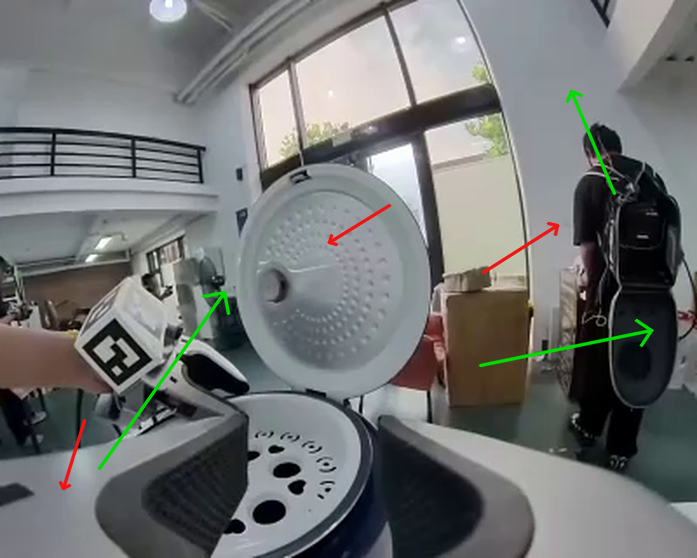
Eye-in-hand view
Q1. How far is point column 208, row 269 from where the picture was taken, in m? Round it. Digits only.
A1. 3.7

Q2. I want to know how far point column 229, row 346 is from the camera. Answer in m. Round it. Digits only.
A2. 3.8

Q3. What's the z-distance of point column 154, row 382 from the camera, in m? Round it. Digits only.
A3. 0.2

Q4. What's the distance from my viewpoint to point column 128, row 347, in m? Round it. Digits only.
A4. 0.2

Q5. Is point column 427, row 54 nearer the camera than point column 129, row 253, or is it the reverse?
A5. point column 427, row 54

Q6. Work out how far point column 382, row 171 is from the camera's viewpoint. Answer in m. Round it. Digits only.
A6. 3.2

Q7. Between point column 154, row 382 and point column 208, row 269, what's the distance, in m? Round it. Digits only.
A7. 4.0

